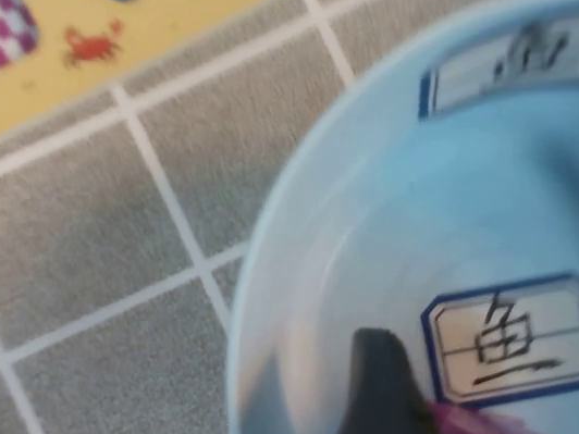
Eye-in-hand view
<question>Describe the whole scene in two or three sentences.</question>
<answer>A round, shiny dish with bordered panels and brushstroke-like characters fills the right side of this blurry close-up. It is on a surface with a grid of pale lines, and part of a flat item with small printed pictures shows at the top left. A dark blurred shape and a bit of something pink appear near the bottom.</answer>
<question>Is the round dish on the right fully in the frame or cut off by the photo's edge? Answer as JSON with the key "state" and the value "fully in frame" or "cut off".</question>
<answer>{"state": "cut off"}</answer>
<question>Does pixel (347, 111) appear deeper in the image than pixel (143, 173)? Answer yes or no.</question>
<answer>no</answer>
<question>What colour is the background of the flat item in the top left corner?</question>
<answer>It is yellow.</answer>
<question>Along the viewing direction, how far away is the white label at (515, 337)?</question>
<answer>14.4 cm</answer>
